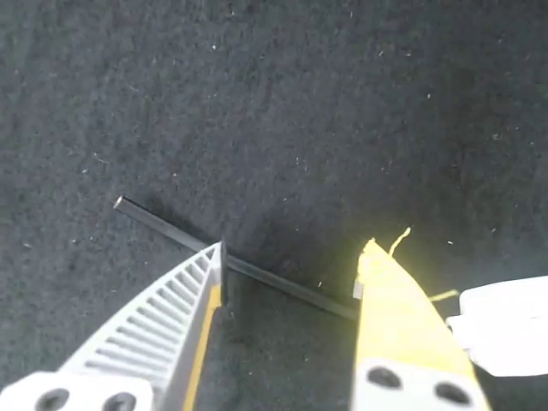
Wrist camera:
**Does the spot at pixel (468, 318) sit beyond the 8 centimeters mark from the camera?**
Yes

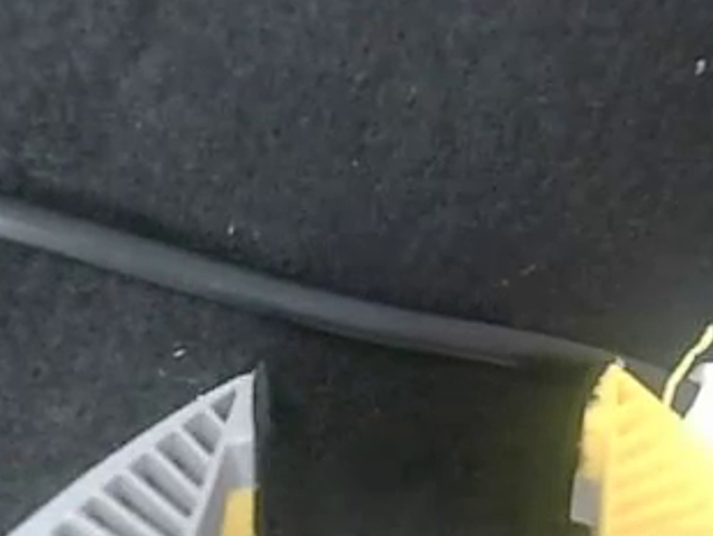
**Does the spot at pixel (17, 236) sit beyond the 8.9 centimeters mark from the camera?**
Yes

